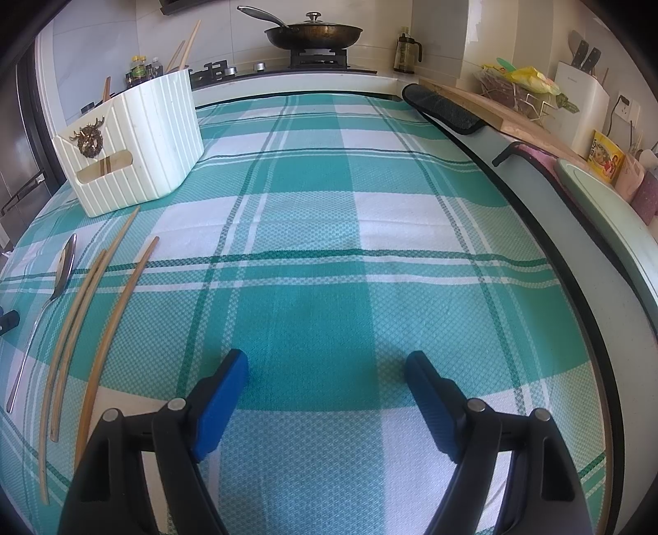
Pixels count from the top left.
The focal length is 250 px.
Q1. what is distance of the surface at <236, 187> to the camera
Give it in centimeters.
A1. 21.5 centimeters

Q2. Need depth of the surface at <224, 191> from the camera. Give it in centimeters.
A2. 21.1 centimeters

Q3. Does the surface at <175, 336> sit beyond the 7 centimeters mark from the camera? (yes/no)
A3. Yes

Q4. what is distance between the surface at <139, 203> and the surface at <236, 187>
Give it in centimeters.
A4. 11.9 centimeters

